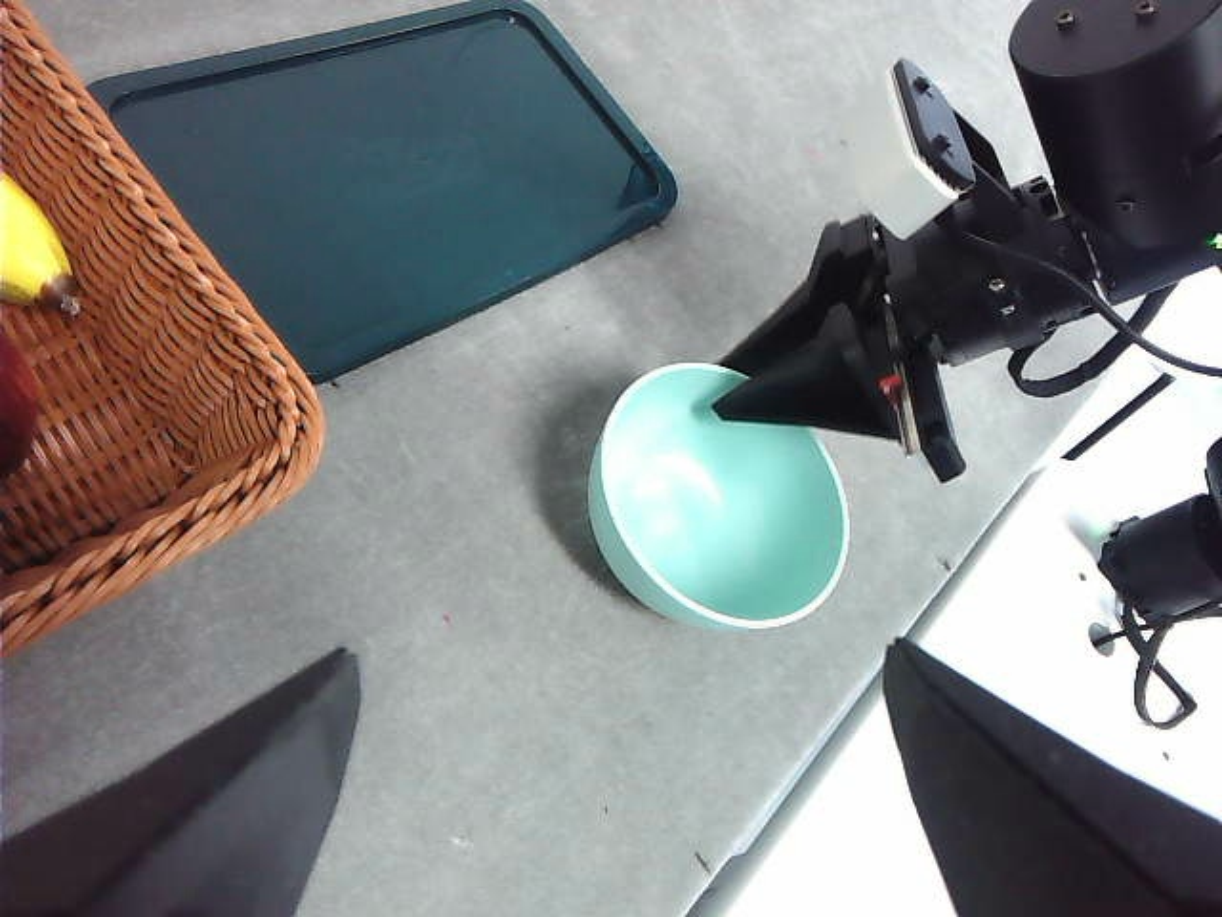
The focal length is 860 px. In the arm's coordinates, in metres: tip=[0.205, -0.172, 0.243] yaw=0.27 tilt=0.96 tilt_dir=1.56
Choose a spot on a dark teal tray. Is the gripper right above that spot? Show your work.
Dark teal tray: at (384, 172)
Spot straight below the gripper: (390, 863)
Error right in the picture ≈ -0.046 m
Error up in the picture ≈ 0.298 m
Picture right, in the arm's axes = (cos(yaw), sin(yaw)) = (cos(0.27), sin(0.27)) = (0.964, 0.267)
Picture up, in the arm's axes = (-sin(yaw), cos(yaw)) = (-0.267, 0.964)
Move = error right * picture right + error up * picture up = -0.046 * (0.964, 0.267) + 0.298 * (-0.267, 0.964) = (-0.124, 0.275) m
Target = tip + move = (0.205, -0.172) + (-0.124, 0.275) = (0.081, 0.103) m
Distance to move = sqrt((-0.124)^2 + 0.275^2) = 0.302 m
Lined up (within 0.02 m)? 0.302 >= 0.02, so no
